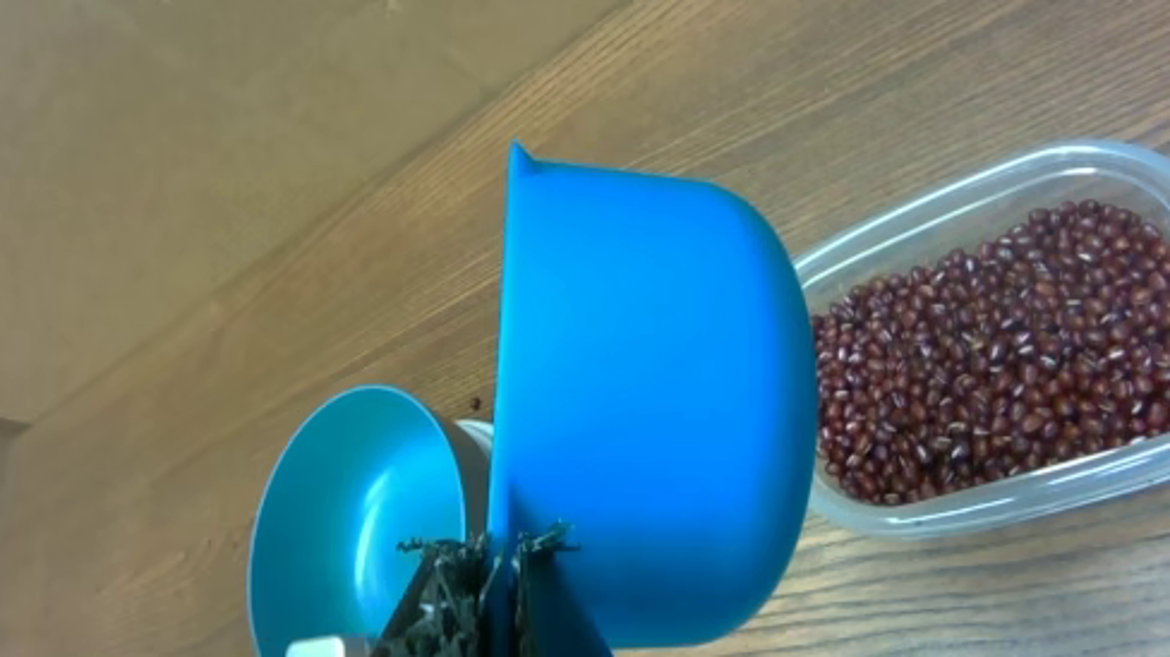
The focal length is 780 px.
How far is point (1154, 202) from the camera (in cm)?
26.0
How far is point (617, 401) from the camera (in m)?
0.097
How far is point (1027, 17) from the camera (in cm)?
36.4
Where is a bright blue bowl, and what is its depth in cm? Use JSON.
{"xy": [353, 555], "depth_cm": 46.7}
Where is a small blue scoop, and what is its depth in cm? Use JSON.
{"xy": [650, 435], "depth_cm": 9.6}
